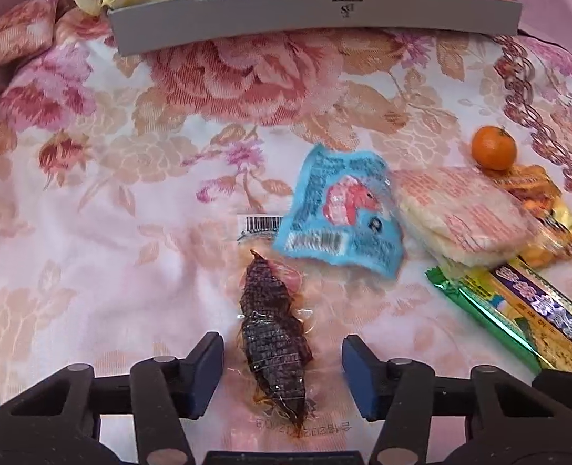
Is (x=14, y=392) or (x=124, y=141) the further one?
(x=124, y=141)

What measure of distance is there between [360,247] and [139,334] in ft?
0.356

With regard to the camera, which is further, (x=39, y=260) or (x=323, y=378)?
(x=39, y=260)

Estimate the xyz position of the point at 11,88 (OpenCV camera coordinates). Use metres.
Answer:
(-0.221, -0.121, 0.247)

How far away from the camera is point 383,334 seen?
6.33 inches

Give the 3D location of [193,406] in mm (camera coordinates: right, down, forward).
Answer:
(-25, 47, 97)

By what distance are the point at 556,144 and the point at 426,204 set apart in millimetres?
205

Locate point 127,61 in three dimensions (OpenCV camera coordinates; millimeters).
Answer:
(-117, -128, 256)

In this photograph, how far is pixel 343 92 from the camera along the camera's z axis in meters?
0.286

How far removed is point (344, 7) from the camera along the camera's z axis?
23.9 cm

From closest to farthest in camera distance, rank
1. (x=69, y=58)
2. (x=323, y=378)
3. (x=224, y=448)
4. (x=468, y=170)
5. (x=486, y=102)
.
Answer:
1. (x=224, y=448)
2. (x=323, y=378)
3. (x=468, y=170)
4. (x=69, y=58)
5. (x=486, y=102)

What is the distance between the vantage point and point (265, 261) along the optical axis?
183 mm

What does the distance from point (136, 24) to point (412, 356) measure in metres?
0.246

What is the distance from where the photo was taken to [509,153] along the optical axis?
0.244 metres

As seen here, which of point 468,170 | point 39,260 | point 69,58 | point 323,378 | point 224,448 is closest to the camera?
point 224,448

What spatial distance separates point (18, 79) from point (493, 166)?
14.62 inches

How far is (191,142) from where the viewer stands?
260 millimetres

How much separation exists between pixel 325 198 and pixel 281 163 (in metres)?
0.047

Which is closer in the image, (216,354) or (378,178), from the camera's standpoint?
(216,354)

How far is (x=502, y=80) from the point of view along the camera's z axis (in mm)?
301

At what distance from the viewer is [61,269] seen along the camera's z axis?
0.172 m

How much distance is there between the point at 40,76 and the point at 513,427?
1.130 ft

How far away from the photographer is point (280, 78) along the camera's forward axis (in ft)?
0.916
